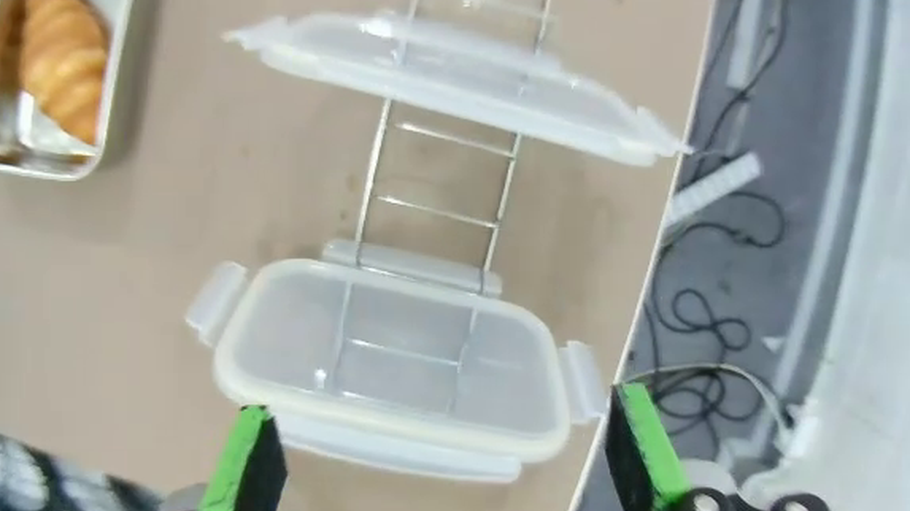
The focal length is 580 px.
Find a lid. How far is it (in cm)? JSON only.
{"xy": [356, 349], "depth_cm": 30.2}
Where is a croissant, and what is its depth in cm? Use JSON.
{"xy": [64, 56], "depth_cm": 30.3}
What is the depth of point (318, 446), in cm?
25.8
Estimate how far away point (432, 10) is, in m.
0.357
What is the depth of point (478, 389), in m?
0.296
